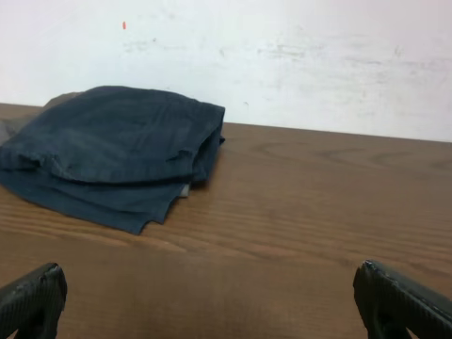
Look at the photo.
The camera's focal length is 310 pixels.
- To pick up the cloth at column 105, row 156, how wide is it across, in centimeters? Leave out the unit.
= 24.2
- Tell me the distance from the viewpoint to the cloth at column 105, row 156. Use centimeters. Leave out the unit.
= 36.7
